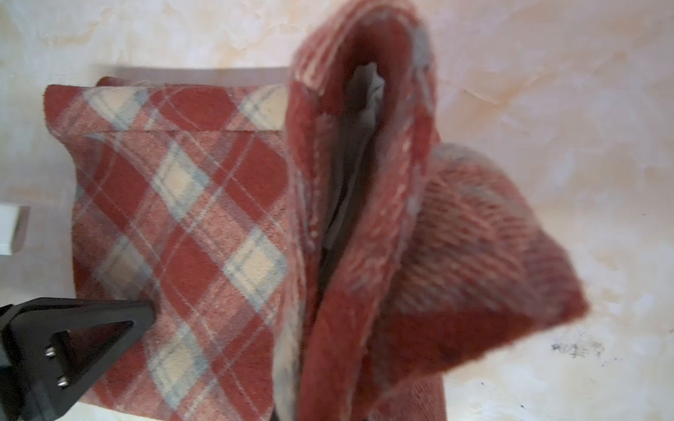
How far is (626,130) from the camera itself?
0.191 metres

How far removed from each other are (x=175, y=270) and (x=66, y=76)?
0.715 feet

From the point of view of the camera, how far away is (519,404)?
7.53 inches

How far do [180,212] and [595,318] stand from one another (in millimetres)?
296

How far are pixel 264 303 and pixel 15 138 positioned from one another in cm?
31.5

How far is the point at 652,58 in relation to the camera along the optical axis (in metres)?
0.191

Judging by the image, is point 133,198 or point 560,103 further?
point 133,198

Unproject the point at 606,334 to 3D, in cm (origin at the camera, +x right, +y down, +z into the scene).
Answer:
(16.0, 6.9, 18.5)

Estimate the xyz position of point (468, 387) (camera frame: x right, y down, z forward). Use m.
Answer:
(0.086, 0.109, 0.197)

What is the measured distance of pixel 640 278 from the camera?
0.604 feet

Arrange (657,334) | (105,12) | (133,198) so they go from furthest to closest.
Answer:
(105,12) → (133,198) → (657,334)

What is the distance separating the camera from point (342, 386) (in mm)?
63

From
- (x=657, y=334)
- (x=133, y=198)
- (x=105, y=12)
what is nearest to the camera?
(x=657, y=334)

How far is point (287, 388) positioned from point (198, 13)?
0.293m

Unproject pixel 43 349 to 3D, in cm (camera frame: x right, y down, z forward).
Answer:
(-19.4, 8.6, 18.3)

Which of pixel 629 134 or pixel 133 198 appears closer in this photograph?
pixel 629 134

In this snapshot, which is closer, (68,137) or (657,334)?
(657,334)

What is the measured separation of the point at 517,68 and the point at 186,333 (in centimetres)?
30.0

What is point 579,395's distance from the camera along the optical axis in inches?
7.31

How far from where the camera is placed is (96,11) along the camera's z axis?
28.2 cm

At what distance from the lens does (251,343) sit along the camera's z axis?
22.3 cm

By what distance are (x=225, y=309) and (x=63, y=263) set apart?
0.179m

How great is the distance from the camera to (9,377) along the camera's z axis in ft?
0.556
